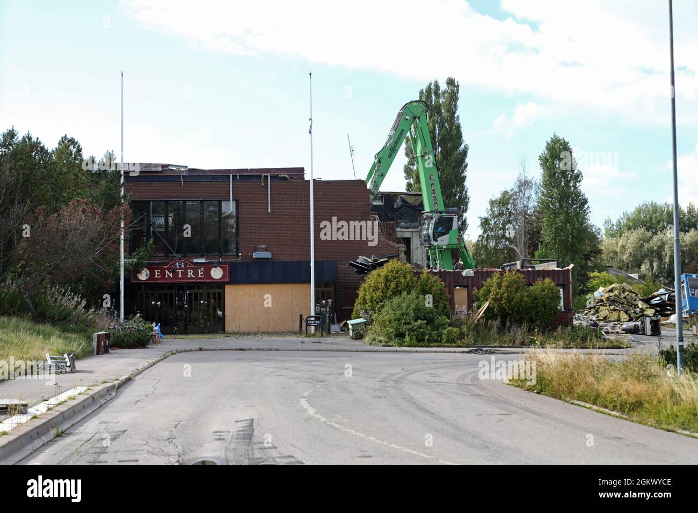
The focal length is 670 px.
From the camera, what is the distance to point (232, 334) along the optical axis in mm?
35125

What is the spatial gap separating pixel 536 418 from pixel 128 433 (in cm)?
632

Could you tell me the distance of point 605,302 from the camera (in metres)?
42.9

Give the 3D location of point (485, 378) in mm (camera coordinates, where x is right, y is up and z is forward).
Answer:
(3402, -3041, 16688)

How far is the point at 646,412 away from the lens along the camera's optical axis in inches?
437

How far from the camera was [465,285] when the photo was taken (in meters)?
33.9

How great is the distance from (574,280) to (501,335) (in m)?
31.0

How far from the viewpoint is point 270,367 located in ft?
61.5

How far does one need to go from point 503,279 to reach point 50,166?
19.9 metres

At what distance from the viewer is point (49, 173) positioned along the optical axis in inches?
1031

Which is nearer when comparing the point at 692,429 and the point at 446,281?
the point at 692,429

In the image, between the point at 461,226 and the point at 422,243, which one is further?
the point at 461,226

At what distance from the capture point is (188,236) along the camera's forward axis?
39.0 m

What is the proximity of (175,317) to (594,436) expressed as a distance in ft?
102

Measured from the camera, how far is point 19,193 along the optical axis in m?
24.4

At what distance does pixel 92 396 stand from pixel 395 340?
56.6 feet

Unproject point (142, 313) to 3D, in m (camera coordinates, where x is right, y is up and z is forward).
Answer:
(-11.58, -3.21, 37.59)

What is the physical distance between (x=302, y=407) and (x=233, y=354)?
40.6ft

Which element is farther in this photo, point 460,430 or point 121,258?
point 121,258

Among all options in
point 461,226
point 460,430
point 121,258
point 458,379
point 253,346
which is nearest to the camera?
point 460,430

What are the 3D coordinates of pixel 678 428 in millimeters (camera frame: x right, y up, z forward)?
(4941, -2581, 10055)

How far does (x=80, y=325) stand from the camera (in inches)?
952
